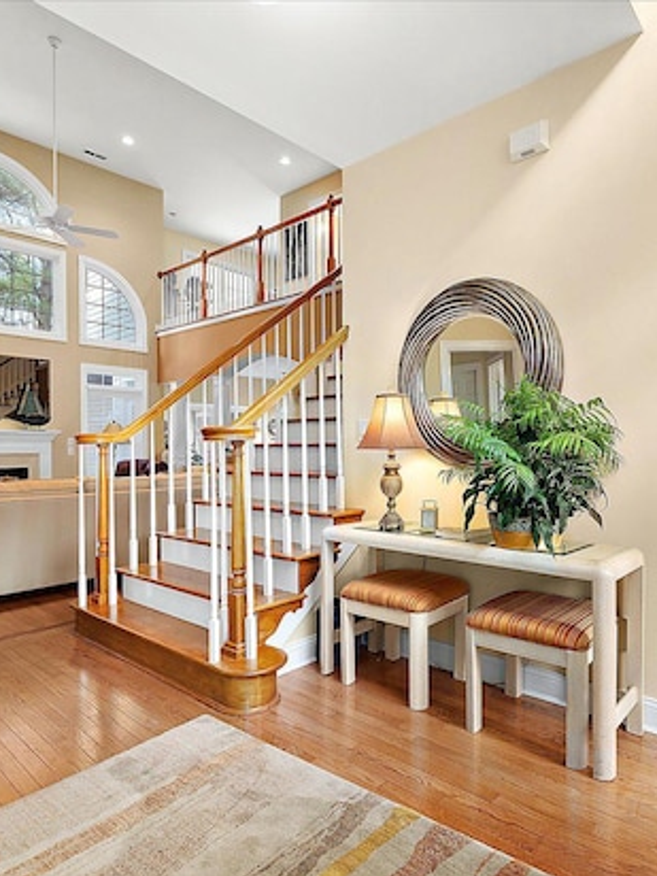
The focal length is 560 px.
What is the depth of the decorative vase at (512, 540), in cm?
225.0
